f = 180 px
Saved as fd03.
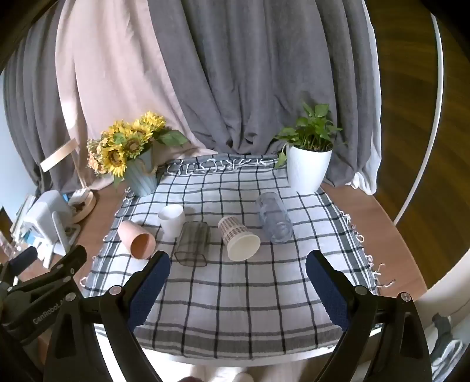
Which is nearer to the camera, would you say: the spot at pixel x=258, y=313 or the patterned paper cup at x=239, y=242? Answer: spot at pixel x=258, y=313
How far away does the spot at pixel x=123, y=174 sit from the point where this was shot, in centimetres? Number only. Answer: 42.9
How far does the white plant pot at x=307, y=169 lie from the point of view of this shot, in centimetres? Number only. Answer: 47.6
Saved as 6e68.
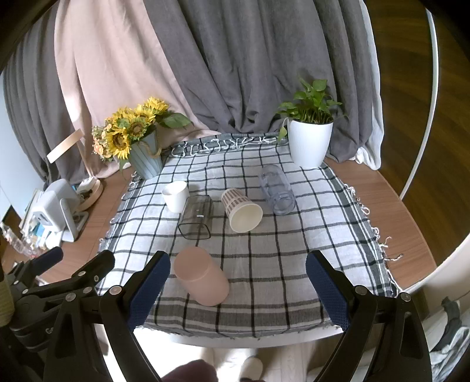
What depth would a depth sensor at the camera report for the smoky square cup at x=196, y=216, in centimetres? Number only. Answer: 37.1
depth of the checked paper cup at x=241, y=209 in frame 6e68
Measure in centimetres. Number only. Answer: 35.3
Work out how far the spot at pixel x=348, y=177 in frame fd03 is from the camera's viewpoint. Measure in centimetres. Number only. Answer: 52.8
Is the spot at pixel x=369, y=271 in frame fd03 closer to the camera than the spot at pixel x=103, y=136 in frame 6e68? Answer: yes
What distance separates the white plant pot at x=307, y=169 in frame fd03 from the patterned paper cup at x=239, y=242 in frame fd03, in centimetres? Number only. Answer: 28.5
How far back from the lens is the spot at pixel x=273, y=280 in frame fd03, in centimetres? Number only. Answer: 34.0
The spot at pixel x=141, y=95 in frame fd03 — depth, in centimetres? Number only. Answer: 47.4
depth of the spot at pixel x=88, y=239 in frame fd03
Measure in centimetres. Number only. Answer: 43.6
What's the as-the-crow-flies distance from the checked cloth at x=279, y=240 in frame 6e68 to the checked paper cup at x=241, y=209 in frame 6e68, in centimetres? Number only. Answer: 10.4
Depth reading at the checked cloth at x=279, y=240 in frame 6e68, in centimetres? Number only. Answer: 36.2
